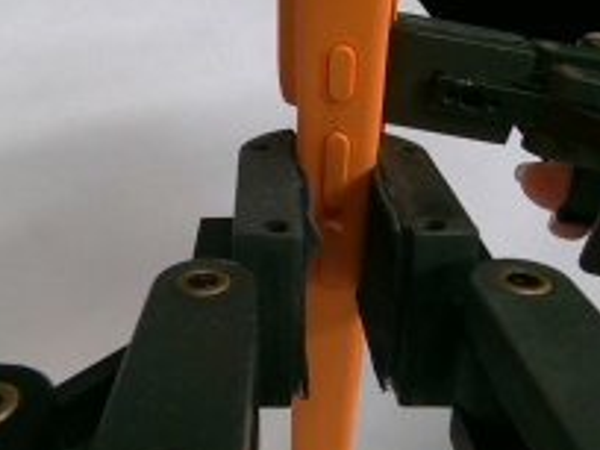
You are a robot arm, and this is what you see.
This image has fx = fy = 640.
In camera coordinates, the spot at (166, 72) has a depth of 29 cm.
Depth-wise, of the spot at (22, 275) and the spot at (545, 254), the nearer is the spot at (22, 275).
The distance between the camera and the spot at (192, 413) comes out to 6 cm.
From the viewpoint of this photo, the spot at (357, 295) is 11 cm away.
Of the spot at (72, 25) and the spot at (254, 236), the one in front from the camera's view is the spot at (254, 236).
